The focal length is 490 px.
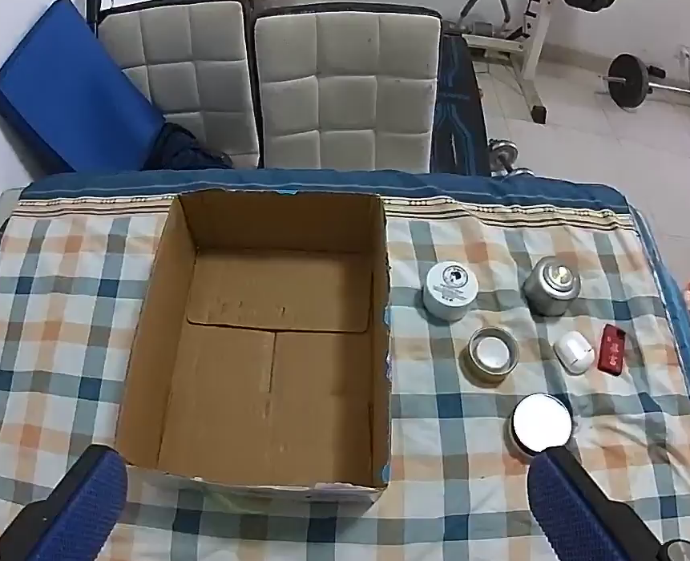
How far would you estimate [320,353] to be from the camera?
57.6 centimetres

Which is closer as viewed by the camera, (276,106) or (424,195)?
(424,195)

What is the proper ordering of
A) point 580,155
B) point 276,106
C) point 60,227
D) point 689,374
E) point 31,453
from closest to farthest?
point 31,453
point 689,374
point 60,227
point 276,106
point 580,155

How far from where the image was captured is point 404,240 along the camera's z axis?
0.67m

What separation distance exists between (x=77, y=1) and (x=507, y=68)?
2.00m

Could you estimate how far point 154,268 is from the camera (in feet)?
1.65

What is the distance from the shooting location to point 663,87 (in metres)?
2.16

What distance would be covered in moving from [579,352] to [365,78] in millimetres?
704

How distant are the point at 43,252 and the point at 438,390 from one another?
0.60 metres

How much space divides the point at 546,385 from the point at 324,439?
279 millimetres

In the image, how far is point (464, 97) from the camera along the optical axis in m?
1.78

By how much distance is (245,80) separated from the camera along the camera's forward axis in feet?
3.44

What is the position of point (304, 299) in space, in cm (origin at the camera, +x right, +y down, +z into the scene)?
(-5.1, 2.4, 61.5)

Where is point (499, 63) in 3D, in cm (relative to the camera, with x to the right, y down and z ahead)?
(78.4, -109.6, 223.0)

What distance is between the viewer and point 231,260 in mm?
644

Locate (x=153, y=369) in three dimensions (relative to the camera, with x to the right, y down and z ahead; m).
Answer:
(-0.206, 0.095, 0.497)

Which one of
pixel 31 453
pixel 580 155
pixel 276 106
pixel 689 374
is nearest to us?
pixel 31 453

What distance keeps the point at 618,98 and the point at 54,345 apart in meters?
2.58

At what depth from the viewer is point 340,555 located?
0.45m

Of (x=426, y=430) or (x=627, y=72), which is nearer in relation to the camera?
(x=426, y=430)

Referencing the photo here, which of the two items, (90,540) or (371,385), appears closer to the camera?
(90,540)

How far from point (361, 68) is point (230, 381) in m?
0.71

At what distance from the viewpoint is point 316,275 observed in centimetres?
63.4
